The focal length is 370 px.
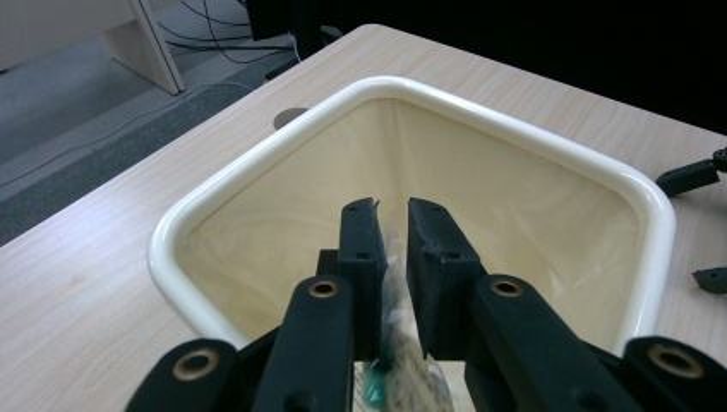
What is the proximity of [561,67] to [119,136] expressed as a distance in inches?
60.75

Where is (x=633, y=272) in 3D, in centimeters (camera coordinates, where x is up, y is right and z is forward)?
(-2.4, 9.8, 13.4)

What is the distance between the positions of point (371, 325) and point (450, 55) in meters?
0.501

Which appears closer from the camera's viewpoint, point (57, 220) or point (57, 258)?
point (57, 258)

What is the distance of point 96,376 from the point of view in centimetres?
24.8

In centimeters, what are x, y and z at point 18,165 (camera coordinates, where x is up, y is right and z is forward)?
(14.9, -126.3, 135.0)

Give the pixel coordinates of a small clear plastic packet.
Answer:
[398,361]

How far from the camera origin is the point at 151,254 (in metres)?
0.126

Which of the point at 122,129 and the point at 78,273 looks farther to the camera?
the point at 122,129

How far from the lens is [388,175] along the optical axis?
0.245 m

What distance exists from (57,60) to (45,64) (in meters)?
0.052

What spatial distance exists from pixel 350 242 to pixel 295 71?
1.487 ft

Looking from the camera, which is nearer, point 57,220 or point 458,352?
point 458,352

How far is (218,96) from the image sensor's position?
1.607 metres

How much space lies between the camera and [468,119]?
18.9 cm

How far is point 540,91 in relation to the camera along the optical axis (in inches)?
17.70

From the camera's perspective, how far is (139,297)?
285 millimetres

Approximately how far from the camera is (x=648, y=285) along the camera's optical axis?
12.4 centimetres
